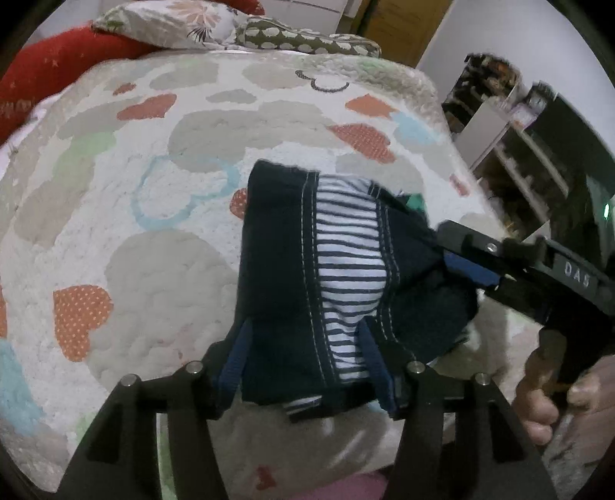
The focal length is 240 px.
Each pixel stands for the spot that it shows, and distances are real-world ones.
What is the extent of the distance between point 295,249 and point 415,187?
0.206m

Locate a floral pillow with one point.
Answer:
[180, 23]

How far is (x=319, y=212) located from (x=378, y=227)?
36mm

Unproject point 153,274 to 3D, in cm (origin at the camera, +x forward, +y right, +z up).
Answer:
(13.4, -10.1, -1.0)

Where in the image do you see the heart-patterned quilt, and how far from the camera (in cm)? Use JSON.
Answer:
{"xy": [153, 239], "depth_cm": 14.5}

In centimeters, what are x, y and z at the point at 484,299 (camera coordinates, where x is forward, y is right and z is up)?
(20.4, 19.9, -4.5)

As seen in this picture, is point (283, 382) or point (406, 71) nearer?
point (283, 382)

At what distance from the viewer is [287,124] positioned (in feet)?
0.824

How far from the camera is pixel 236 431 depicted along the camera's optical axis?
10.5 cm

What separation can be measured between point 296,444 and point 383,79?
0.621 m

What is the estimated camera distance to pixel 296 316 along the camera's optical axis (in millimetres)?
117

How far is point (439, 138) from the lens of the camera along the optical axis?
366mm

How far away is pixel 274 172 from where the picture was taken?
0.150 meters

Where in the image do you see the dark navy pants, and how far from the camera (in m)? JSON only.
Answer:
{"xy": [280, 269], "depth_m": 0.126}

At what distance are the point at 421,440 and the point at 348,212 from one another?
0.122 metres

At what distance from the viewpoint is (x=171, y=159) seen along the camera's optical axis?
0.600ft

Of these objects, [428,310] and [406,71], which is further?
[406,71]

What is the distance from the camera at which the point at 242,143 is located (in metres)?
0.214

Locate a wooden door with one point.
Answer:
[399, 27]

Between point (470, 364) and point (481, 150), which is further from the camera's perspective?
point (481, 150)

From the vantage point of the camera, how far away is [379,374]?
3.13 inches
